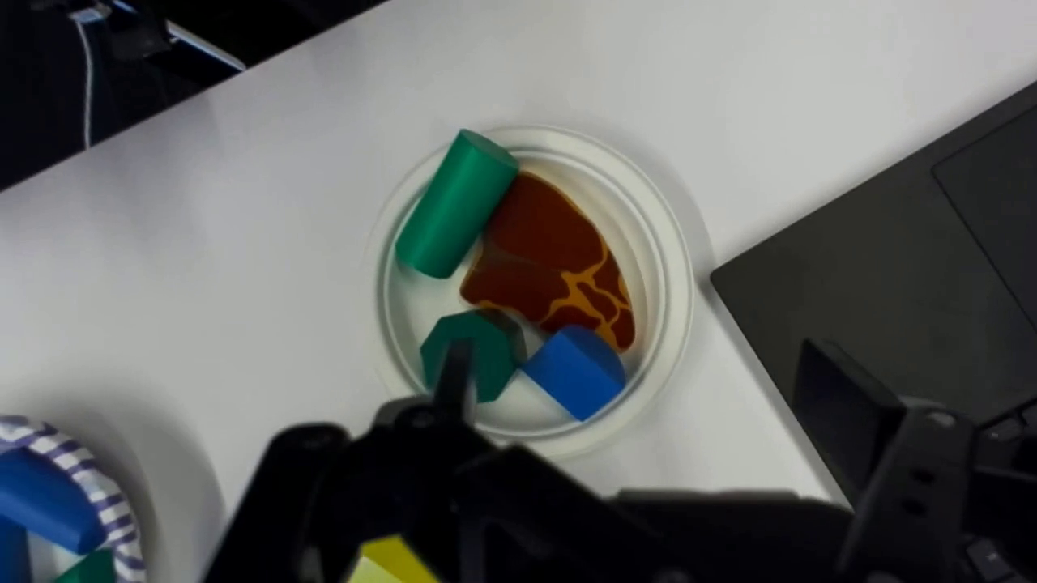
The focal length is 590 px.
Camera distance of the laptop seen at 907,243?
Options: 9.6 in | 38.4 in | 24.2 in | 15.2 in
9.6 in
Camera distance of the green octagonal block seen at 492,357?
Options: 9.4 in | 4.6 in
9.4 in
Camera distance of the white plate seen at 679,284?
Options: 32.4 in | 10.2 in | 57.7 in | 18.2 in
10.2 in
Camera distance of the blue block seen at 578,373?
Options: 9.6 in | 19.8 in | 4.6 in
9.6 in
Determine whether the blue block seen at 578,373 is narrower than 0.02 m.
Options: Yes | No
No
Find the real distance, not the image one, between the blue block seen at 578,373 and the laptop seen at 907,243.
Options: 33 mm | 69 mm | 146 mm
146 mm
